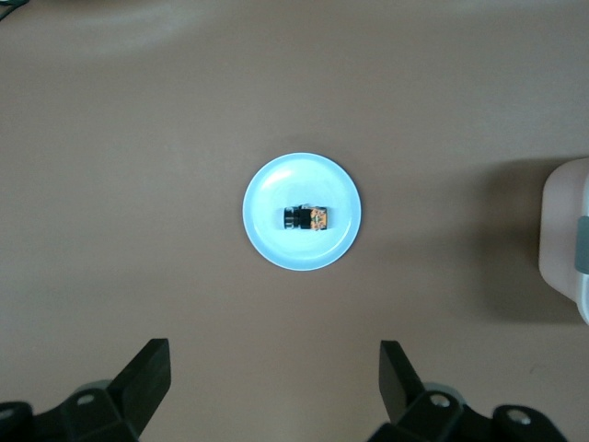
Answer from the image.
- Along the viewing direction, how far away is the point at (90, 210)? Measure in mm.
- I'd estimate 613 mm.
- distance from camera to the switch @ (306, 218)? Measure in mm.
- Approximately 546 mm.
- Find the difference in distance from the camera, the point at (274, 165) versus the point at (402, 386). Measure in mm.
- It's 440 mm farther away.
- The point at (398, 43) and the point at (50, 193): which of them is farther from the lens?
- The point at (50, 193) is more distant.
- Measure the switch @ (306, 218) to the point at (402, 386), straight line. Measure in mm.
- Roughly 434 mm.
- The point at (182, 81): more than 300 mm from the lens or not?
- yes
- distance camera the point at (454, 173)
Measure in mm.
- The camera is 545 mm from the point at (454, 173).
